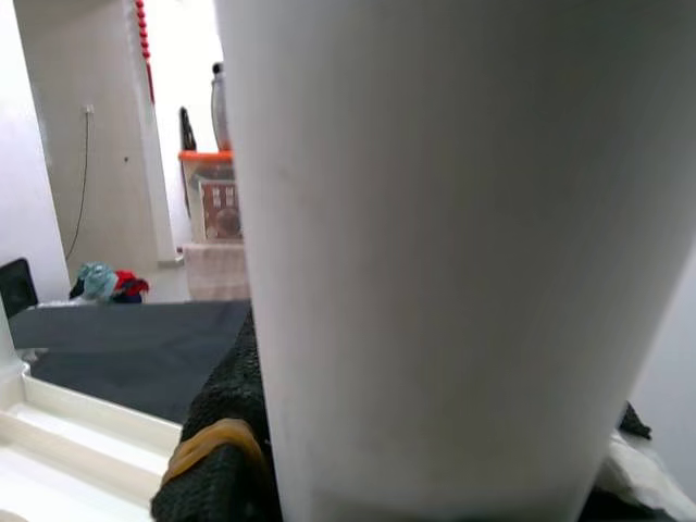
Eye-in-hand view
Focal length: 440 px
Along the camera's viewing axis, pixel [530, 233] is 44 mm out.
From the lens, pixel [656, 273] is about 50 mm away.
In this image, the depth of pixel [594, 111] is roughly 40 mm.
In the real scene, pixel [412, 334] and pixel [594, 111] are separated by 29 mm, point to point.
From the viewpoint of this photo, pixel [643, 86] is 40 mm away.
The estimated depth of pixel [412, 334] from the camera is 50 mm.
